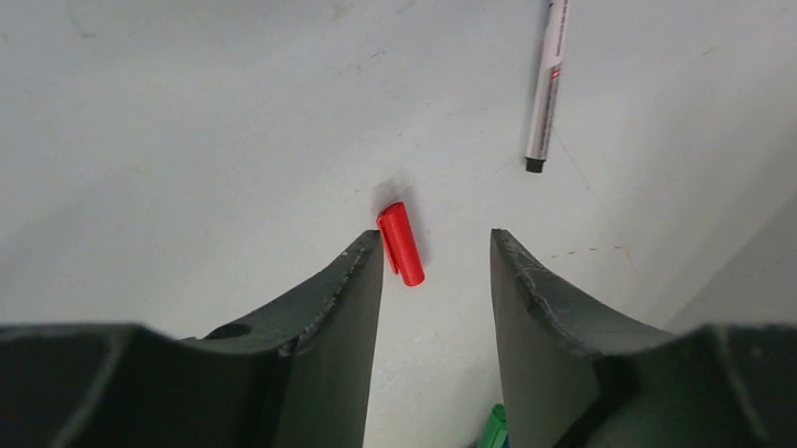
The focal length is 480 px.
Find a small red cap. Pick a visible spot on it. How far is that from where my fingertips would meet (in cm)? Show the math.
Where the fingertips would meet: at (434, 245), depth ≈ 14.9 cm
Small red cap: at (392, 217), depth ≈ 22.2 cm
Ahead = object depth - fingertip depth = 22.2 - 14.9 = 7.3 cm
Right of the fingertips ≈ -2.0 cm
Down from the fingertips ≈ -0.4 cm
Distance = √(ahead² + right² + down²) = √(7.3² + (-2.0)² + (-0.4)²) = 7.6 cm
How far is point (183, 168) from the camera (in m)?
0.193
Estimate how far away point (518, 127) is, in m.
0.246
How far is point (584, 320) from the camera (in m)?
0.078
